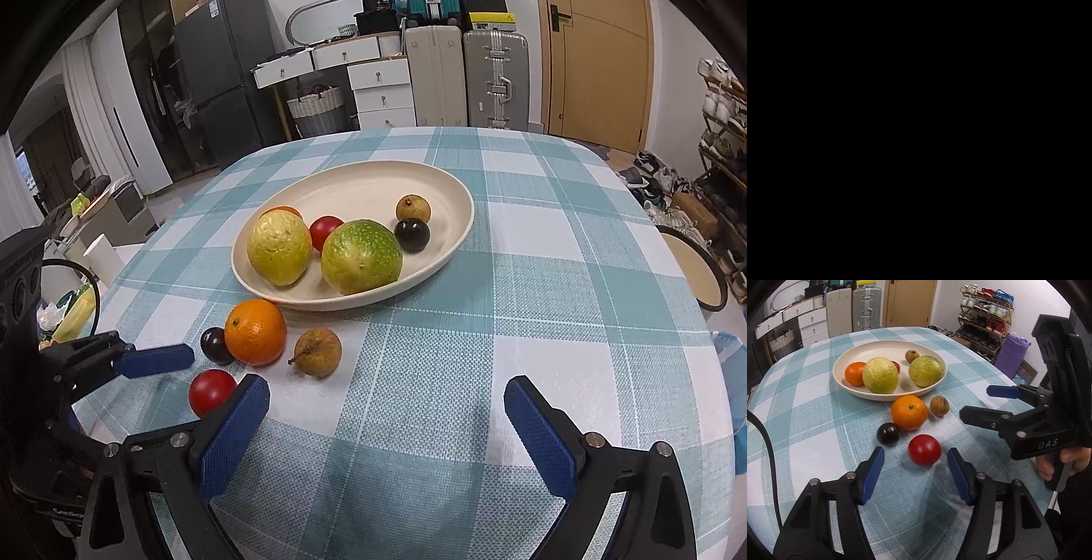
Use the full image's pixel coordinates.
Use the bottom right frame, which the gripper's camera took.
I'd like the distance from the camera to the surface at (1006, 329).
About 120.9 centimeters.
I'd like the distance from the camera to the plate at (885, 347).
About 31.3 centimeters.
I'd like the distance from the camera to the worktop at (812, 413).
About 17.1 centimeters.
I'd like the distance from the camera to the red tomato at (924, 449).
About 13.3 centimeters.
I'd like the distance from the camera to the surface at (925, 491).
About 13.0 centimeters.
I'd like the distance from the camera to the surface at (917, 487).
About 13.1 centimeters.
